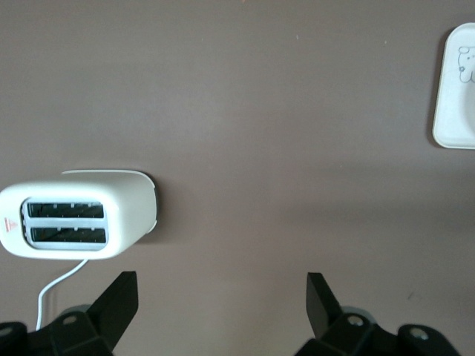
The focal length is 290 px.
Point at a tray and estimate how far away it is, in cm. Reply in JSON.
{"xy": [451, 111], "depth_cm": 53.8}
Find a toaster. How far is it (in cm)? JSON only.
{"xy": [78, 221], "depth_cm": 46.7}
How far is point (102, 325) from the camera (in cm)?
11.6
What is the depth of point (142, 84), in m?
0.575
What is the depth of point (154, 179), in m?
0.601
